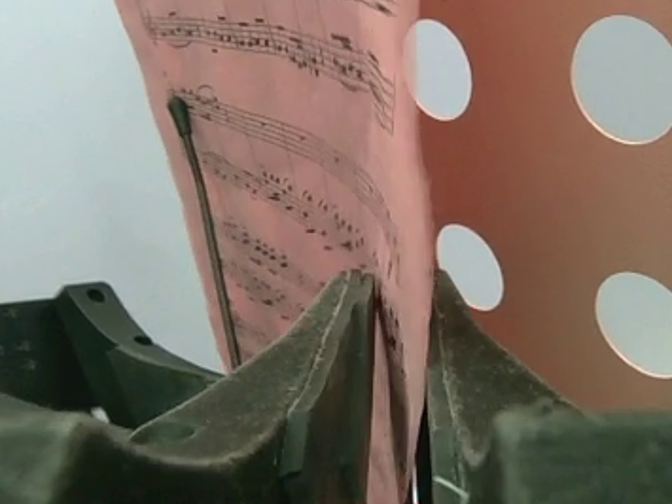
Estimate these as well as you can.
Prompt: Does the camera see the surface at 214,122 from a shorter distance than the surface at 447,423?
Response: no

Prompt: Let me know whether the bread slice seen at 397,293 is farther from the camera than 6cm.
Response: not found

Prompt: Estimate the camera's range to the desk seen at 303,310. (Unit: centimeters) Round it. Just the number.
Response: not in frame

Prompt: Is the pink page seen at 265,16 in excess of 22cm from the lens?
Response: no

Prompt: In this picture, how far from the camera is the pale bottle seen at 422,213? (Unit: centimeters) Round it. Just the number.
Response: no pale bottle visible

